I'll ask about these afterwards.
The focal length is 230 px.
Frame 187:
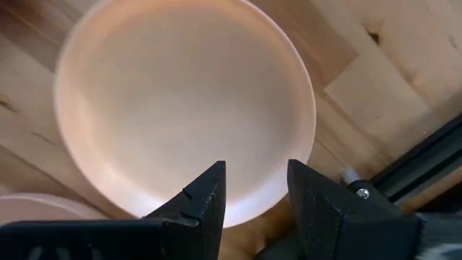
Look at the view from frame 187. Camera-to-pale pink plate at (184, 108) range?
18.6 cm.
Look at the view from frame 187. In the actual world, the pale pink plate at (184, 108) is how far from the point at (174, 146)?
3.5 cm.
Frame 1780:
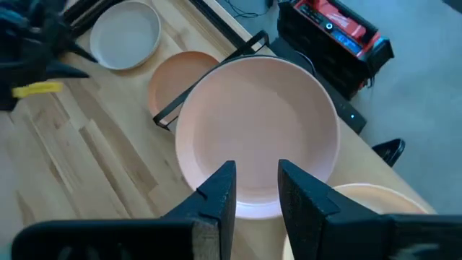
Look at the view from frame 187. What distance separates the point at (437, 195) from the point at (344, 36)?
16.2 cm.
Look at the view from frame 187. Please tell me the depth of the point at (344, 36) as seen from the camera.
16.2 cm.
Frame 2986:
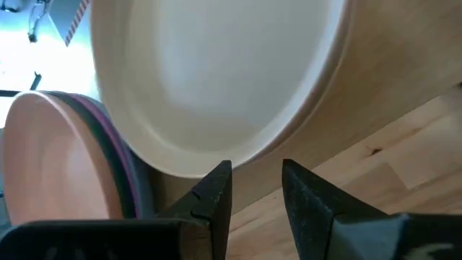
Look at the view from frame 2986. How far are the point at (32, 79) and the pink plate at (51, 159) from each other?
324.7 cm.
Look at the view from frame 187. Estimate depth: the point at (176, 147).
19.8 cm.
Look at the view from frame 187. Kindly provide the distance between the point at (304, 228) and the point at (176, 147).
13.7 cm.
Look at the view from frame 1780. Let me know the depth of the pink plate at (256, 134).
30.0 cm.
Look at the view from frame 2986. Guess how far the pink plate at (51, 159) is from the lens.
23.8 cm.
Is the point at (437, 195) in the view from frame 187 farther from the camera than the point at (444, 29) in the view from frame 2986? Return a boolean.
True
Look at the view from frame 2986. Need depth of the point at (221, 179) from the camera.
8.3 cm.
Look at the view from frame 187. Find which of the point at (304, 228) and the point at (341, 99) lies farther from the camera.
The point at (341, 99).
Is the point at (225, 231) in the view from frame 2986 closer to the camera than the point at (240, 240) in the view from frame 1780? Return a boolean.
True
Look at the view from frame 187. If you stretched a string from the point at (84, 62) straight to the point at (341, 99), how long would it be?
19.8 cm.
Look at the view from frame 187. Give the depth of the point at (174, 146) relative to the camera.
19.8 cm.
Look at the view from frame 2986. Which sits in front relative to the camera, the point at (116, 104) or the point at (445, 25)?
The point at (445, 25).
